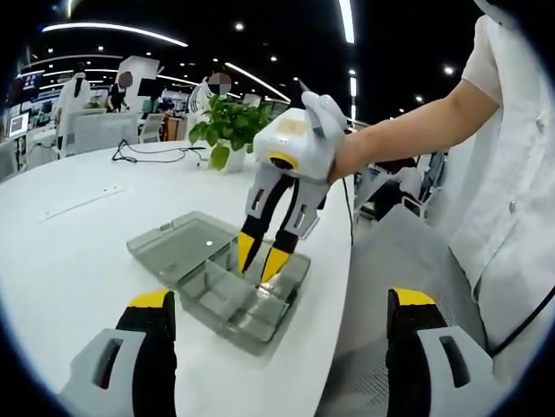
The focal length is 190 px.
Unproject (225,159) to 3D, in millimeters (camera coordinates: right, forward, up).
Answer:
(-190, 657, 180)

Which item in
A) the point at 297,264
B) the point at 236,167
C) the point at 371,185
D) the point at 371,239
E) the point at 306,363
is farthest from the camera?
the point at 371,185

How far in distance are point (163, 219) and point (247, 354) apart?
0.998ft

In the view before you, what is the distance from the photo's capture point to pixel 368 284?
28.1 cm

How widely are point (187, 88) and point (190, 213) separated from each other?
556.7cm

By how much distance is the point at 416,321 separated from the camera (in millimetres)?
59

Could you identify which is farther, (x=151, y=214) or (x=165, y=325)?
(x=151, y=214)

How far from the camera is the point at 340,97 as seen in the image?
14.560ft

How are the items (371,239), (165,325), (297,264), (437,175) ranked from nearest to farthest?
(165,325) < (297,264) < (371,239) < (437,175)

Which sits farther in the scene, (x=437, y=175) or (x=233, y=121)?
(x=437, y=175)

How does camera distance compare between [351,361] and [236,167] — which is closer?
[351,361]

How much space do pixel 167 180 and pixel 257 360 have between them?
53.9 centimetres

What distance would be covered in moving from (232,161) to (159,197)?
353 mm

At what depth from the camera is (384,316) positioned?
20.0 centimetres

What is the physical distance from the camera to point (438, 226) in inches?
67.70

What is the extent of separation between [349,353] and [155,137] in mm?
3232

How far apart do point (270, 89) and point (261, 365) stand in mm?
5898

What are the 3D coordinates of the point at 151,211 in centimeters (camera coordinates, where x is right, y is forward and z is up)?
(-27.5, 34.9, -0.5)

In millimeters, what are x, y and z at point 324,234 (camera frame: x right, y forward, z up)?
(118, 466, -66)

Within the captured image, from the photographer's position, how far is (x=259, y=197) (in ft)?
0.710

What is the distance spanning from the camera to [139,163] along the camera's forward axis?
582 mm

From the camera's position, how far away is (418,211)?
78.09 inches

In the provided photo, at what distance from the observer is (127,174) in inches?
18.63
